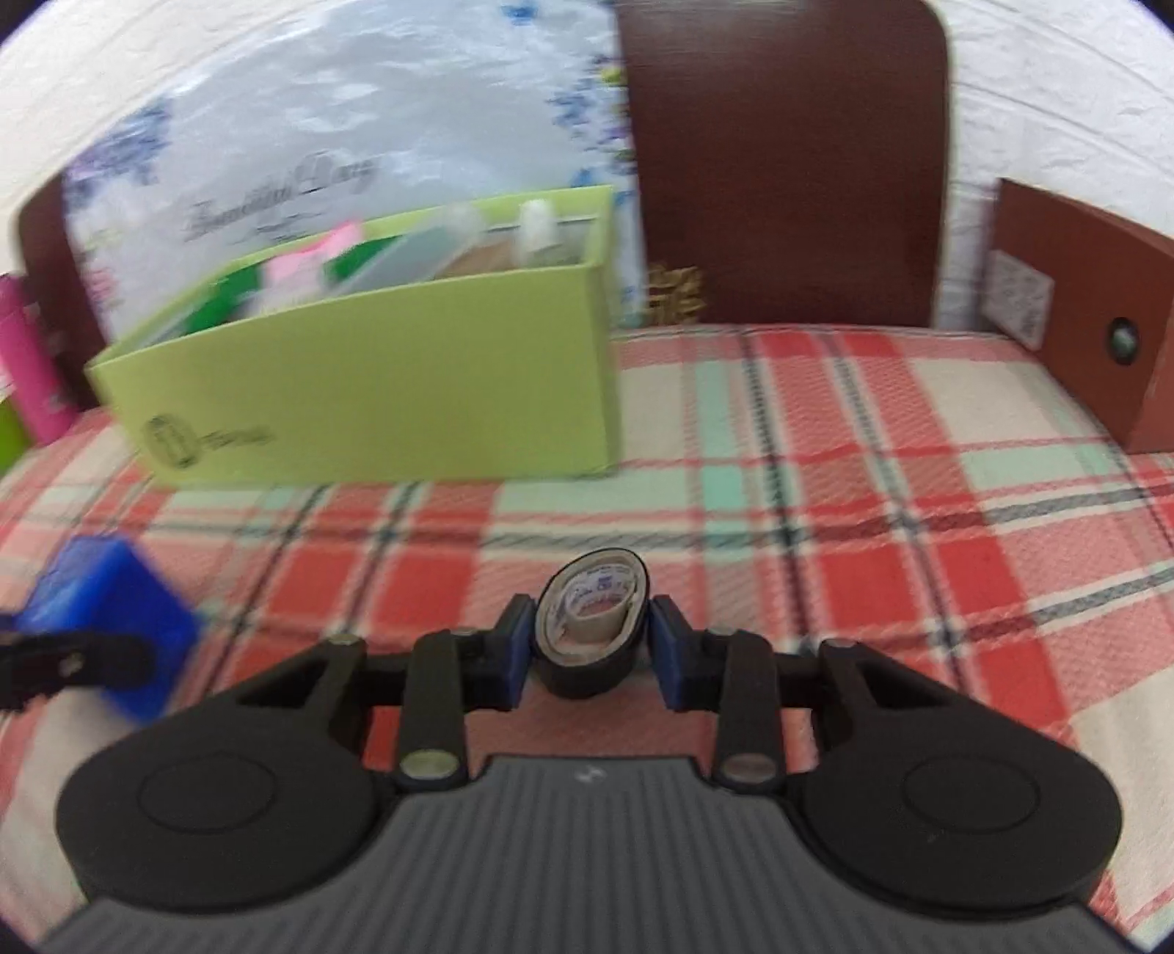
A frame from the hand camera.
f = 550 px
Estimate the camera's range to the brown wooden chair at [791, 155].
266mm or so.

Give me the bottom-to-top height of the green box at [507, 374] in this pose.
It's 84mm tall.

